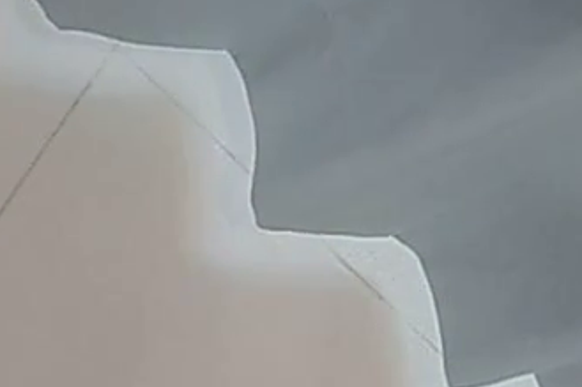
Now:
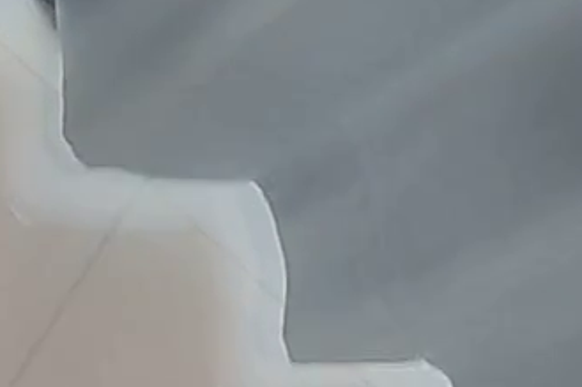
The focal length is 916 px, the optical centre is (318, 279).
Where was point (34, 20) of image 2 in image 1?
out of view
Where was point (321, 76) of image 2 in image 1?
out of view
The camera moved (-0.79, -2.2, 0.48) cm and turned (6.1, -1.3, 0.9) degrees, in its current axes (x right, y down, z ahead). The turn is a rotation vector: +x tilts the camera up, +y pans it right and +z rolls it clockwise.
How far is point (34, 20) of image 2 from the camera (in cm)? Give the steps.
Same point in image 1: out of view, so can't triangulate
Depth ≈ 57.8 cm
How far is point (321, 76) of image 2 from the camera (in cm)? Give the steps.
Same point in image 1: out of view, so can't triangulate
Depth ≈ 51.2 cm
